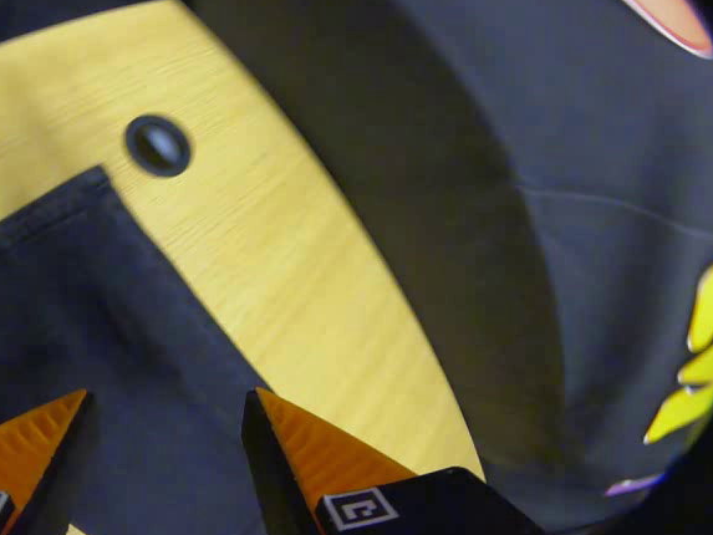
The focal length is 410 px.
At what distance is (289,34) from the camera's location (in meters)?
0.305

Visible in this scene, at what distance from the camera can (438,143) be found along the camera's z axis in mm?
332

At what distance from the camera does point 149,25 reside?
1.015 feet

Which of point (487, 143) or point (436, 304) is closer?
point (487, 143)

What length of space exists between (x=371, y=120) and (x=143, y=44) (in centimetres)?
24.7

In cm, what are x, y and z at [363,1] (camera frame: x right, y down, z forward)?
(3.1, -22.4, 24.8)

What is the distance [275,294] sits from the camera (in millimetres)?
380

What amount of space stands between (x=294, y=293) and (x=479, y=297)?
0.208m

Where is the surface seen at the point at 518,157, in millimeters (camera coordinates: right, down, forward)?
(143, -94, 303)

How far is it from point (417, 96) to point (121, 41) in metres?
0.292

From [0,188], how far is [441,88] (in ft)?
1.169

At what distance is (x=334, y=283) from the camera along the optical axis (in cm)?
43.8

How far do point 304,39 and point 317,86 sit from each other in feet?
0.180

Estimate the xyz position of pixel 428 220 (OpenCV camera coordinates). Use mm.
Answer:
(77, -52, 410)

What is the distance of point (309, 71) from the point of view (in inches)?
13.14

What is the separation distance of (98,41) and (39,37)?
6.2cm

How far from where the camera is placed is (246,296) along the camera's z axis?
1.170 ft

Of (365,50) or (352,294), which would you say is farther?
(352,294)

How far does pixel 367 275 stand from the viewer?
47.8cm

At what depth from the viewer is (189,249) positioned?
319 mm
